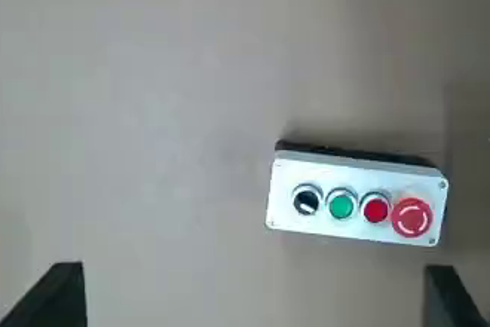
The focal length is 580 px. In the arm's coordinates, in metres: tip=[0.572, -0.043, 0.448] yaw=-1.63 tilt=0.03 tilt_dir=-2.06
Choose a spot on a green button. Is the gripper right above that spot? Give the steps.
Green button: at (340, 204)
Spot straight below the gripper: (276, 75)
Gap right in the image ≈ 0.061 m
Gap up in the image ≈ -0.116 m
Image right, in the arm's axes = (cos(yaw), sin(yaw)) = (cos(-1.63), sin(-1.63)) = (-0.059, -0.998)
Image up, in the arm's axes = (-sin(yaw), cos(yaw)) = (0.998, -0.059)
Move = gap right · image right + gap up · image up = 0.061 · (-0.059, -0.998) + (-0.116) · (0.998, -0.059) = (-0.119, -0.054) m
Target = tip + move = (0.572, -0.043) + (-0.119, -0.054) = (0.453, -0.097) m
Distance to move = √((-0.119)² + (-0.054)²) = 0.131 m
Lined up (within 0.02 m)? 0.131 ≥ 0.02, so no
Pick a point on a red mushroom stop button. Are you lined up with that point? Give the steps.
Red mushroom stop button: at (413, 216)
Spot straight below the gripper: (276, 75)
Gap right in the image ≈ 0.128 m
Gap up in the image ≈ -0.125 m
Image right, in the arm's axes = (cos(yaw), sin(yaw)) = (cos(-1.63), sin(-1.63)) = (-0.059, -0.998)
Image up, in the arm's axes = (-sin(yaw), cos(yaw)) = (0.998, -0.059)
Move = gap right · image right + gap up · image up = 0.128 · (-0.059, -0.998) + (-0.125) · (0.998, -0.059) = (-0.132, -0.120) m
Target = tip + move = (0.572, -0.043) + (-0.132, -0.120) = (0.440, -0.163) m
Distance to move = √((-0.132)² + (-0.120)²) = 0.178 m
Lined up (within 0.02 m)? 0.178 ≥ 0.02, so no
